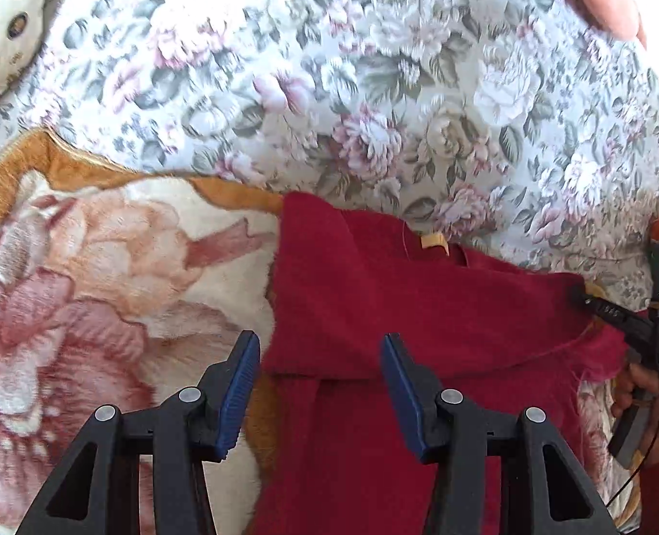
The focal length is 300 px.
Operator: Which is farther away in this picture, the spot at x=310, y=408 or the spot at x=519, y=234? Reply in plain English.
Robot: The more distant is the spot at x=519, y=234.
Operator: I want the depth gap: how far behind the spot at x=314, y=478 is the spot at x=207, y=27? Round it. Reply in plain English.
Robot: I'd say 9 cm.
Operator: camera to the spot at x=421, y=165 distance pls
Round it. Reply in plain English.
Robot: Approximately 32 cm.
Operator: What distance separates the spot at x=310, y=408 from the spot at x=519, y=234? Round it. Reply in plain English.
Robot: Approximately 38 cm.
Operator: Work out how far the spot at x=118, y=130 is from the camera's viewpoint. Round it. Reply in plain English.
Robot: 27 cm from the camera.
Operator: Estimate the distance from the camera to the spot at x=388, y=201. Round it. Reply in plain English.
Robot: Approximately 34 cm.
Operator: I'm wondering how far the spot at x=314, y=478 is from the spot at x=118, y=130. Round it. Reply in plain English.
Robot: About 40 cm apart.
